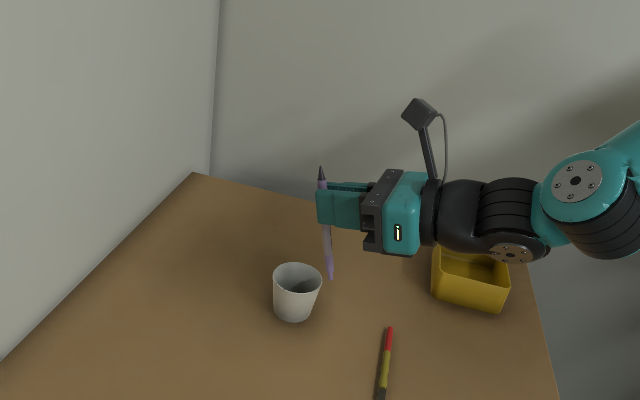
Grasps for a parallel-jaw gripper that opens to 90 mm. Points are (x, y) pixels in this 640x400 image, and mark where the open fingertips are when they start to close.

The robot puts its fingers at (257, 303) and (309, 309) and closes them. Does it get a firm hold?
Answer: No

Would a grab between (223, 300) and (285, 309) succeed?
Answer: No

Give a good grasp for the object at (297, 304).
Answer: [[261, 302], [323, 311]]

